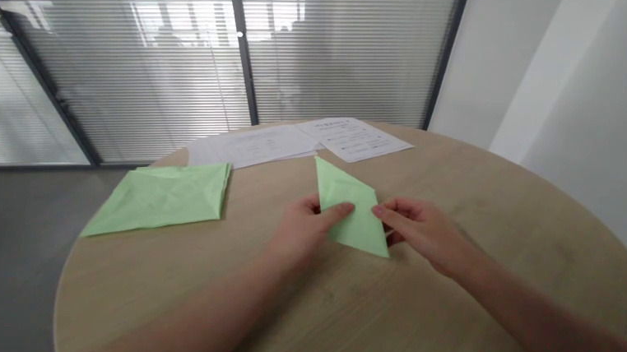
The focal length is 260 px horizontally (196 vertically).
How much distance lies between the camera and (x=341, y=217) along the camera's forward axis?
0.354 m

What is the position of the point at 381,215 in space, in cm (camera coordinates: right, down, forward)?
(8.4, 6.1, 34.7)

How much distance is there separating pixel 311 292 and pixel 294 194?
232mm

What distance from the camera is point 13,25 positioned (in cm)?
107.0

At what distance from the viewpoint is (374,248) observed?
355 millimetres

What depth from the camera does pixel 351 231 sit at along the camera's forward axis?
36.5 cm

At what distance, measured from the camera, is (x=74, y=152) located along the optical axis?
1770 millimetres

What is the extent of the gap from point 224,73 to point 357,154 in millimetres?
3810

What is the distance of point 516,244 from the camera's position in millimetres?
419

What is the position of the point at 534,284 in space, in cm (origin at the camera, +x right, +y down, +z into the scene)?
(26.3, 16.7, 35.9)

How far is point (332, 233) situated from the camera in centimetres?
37.0

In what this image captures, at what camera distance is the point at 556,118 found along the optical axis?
3.374ft

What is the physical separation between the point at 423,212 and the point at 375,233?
70 millimetres

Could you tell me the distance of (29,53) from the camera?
118.1 cm

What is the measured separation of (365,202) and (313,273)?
137 millimetres

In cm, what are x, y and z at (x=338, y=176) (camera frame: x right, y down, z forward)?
(3.4, -0.1, 37.2)
